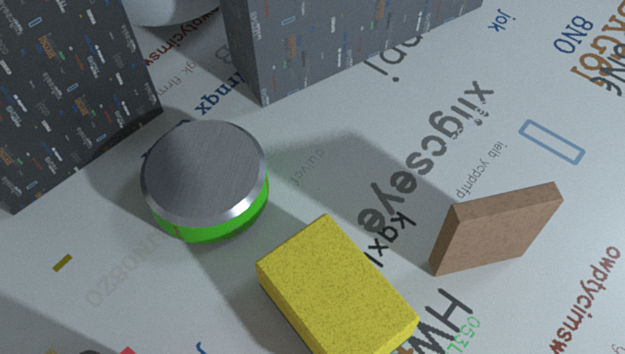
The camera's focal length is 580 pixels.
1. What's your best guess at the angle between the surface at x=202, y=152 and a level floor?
0°.
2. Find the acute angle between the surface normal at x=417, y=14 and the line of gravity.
90°.
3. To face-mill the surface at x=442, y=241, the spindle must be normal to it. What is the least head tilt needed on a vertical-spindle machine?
90°.
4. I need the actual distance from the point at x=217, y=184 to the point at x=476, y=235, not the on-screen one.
0.17 m.
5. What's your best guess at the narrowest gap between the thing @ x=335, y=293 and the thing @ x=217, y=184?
0.03 m.
